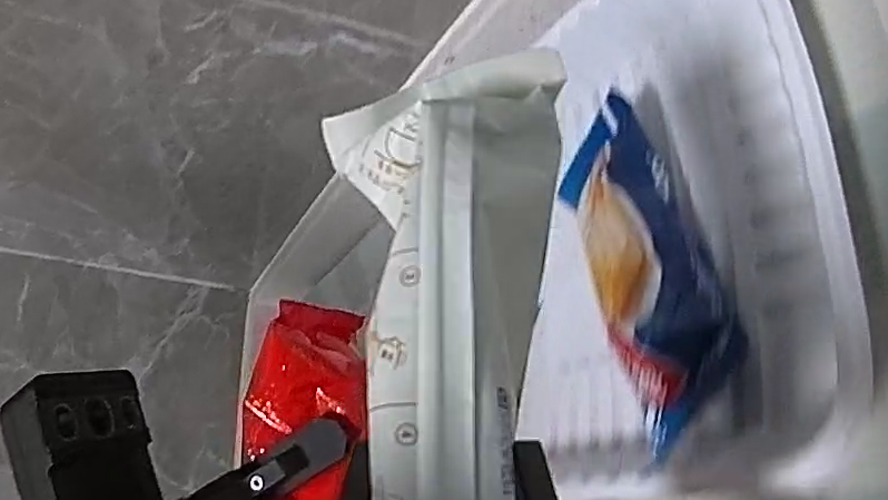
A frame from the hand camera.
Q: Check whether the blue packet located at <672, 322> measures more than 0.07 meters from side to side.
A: No
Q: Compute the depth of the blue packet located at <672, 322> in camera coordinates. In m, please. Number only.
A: 0.190
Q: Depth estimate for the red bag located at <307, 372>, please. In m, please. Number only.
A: 0.249
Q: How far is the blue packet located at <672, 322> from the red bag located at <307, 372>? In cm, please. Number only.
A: 13.3
